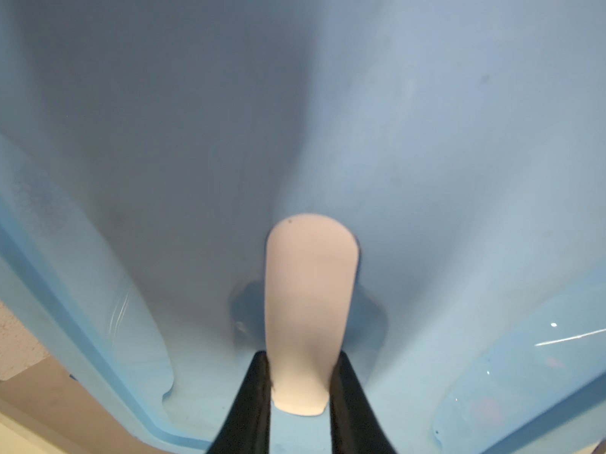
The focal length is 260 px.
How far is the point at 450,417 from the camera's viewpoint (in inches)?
4.00

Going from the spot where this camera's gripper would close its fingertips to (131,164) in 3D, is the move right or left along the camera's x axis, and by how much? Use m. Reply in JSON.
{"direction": "left", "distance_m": 0.037}

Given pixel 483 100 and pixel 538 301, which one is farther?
pixel 538 301

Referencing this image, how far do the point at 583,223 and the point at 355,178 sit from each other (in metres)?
0.047

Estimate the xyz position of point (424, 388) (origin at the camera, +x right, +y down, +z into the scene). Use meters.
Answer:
(0.045, 0.055, 0.095)

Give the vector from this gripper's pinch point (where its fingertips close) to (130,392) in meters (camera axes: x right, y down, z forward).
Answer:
(-0.087, 0.031, 0.037)

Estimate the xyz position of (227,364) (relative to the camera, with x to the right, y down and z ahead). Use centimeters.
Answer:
(-3.1, 5.3, 10.6)

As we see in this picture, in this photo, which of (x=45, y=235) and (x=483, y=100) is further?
(x=45, y=235)

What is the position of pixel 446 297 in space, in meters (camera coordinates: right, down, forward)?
(0.039, 0.018, 0.070)

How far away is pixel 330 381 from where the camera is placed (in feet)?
0.284

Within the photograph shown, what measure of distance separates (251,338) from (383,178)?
72 mm

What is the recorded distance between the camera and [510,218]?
2.14 inches

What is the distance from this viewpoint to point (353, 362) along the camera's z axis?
0.093 meters

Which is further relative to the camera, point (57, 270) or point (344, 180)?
point (57, 270)

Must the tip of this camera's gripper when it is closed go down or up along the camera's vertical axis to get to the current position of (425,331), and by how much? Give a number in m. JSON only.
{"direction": "up", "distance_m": 0.018}

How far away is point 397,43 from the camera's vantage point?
0.042m

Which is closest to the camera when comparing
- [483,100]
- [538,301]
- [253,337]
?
[483,100]

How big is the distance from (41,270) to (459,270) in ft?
0.429

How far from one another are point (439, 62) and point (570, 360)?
0.090 meters

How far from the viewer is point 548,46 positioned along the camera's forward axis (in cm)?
3.9

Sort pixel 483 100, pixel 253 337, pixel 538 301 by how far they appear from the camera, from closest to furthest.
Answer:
pixel 483 100
pixel 538 301
pixel 253 337

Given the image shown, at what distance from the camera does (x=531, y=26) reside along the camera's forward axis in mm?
38

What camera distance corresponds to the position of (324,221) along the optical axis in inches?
2.45

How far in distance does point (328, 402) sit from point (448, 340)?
0.049 meters

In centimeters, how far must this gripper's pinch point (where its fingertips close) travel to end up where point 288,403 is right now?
1.6

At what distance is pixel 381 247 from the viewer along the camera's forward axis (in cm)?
6.5

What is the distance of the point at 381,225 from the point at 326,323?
1.50 inches
